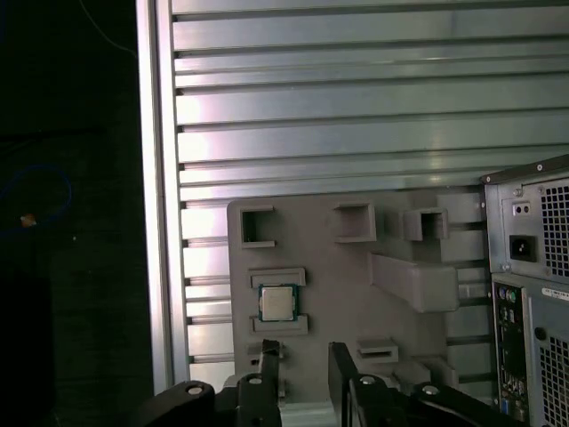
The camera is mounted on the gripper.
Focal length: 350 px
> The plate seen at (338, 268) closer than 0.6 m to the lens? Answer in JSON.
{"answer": true}
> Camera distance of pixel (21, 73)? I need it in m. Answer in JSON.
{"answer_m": 1.205}
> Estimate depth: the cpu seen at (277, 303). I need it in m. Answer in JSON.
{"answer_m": 0.344}
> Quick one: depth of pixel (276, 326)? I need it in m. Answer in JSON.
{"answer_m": 0.348}
